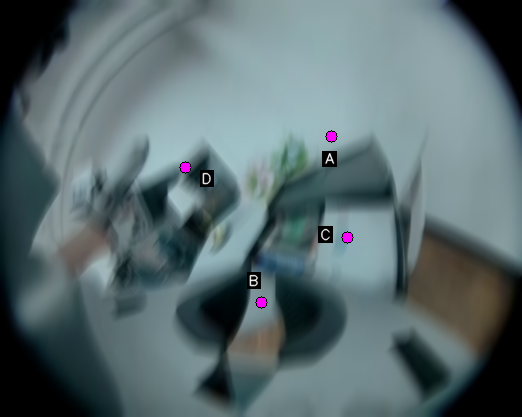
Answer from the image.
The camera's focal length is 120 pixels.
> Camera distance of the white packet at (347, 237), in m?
0.136 m
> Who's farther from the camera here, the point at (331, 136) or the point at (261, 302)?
the point at (331, 136)
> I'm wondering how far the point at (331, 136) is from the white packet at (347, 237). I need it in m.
0.850 m
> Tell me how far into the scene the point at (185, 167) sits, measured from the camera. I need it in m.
1.098 m
